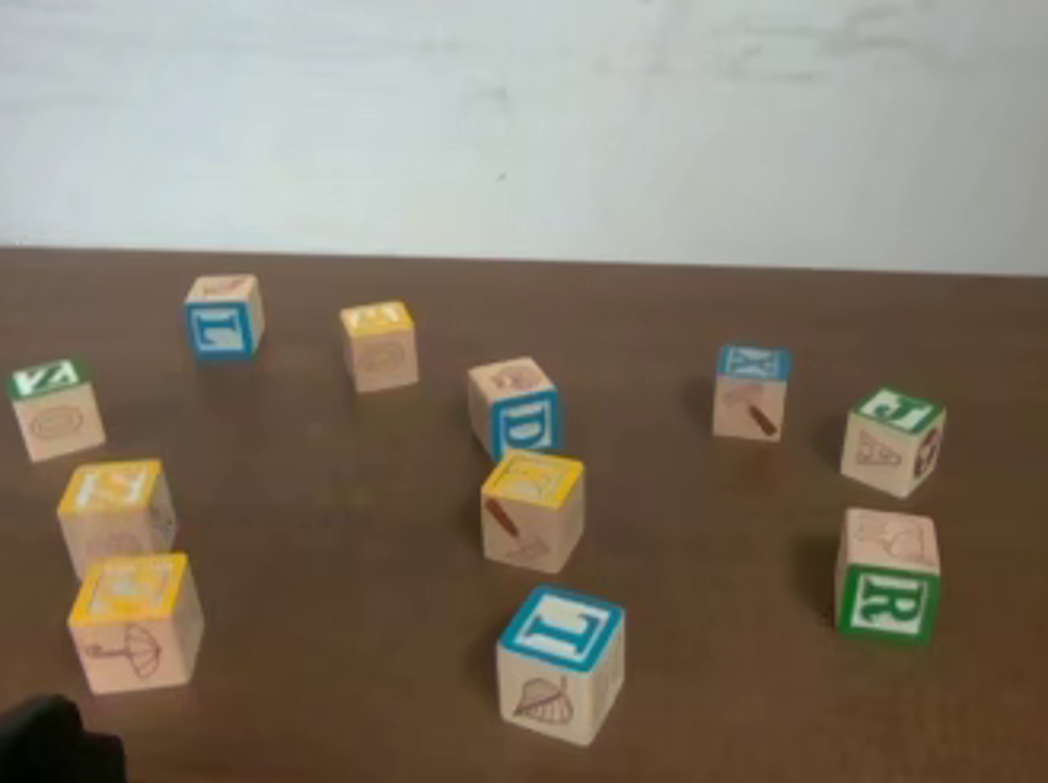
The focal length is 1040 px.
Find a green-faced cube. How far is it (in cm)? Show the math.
Position in the image: (887, 564)
Edge pixels: (880, 636), (898, 513)
Size in the image = sqrt((898 - 880)^2 + (636 - 513)^2) = 124 px
True size ≈ 4.2 cm
Distance = focal length * true size / size in the image = 1040 * 4.2 / 124 = 35.2 cm
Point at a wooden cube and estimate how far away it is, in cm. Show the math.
Position in the image: (138, 619)
Edge pixels: (131, 557), (142, 690)
Size in the image = sqrt((142 - 131)^2 + (690 - 557)^2) = 133 px
True size ≈ 4.2 cm
Distance = focal length * true size / size in the image = 1040 * 4.2 / 133 = 32.8 cm
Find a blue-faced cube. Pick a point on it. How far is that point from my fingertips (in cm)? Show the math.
Where the fingertips would meet: pixel (597, 760), depth ≈ 9.5 cm
Blue-faced cube: pixel (221, 307), depth ≈ 51.0 cm
Forward = object depth - fingertip depth = 51.0 - 9.5 = 41.5 cm
Right of the fingertips ≈ -18.7 cm
Down from the fingertips ≈ -7.2 cm
Distance = sqrt(forward^2 + right^2 + down^2) = sqrt(41.5^2 + (-18.7)^2 + (-7.2)^2) = 46.1 cm
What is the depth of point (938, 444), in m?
0.434
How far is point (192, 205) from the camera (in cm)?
63.2
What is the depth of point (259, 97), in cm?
59.7
